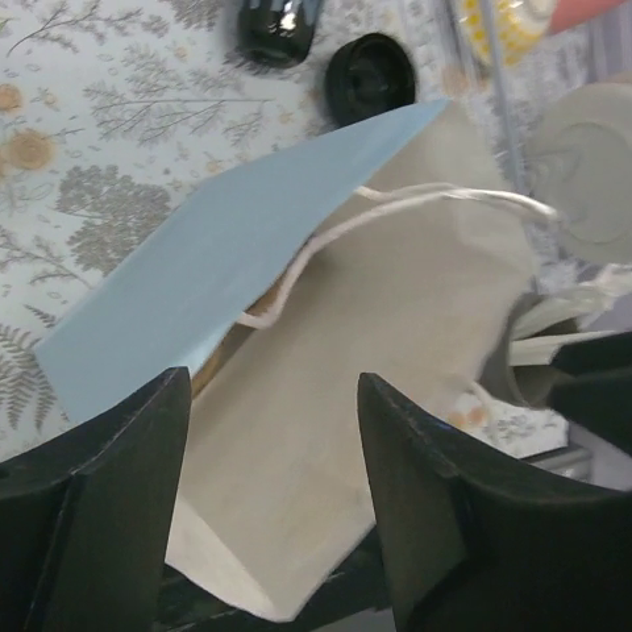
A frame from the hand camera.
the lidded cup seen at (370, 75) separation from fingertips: 0.431 meters
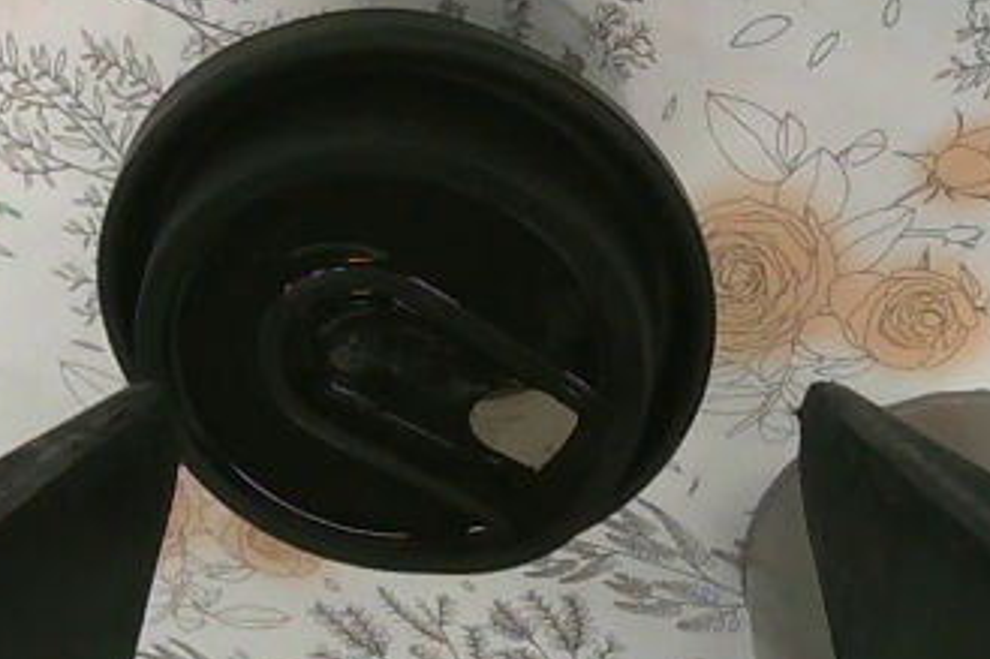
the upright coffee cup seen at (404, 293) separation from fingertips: 0.019 meters
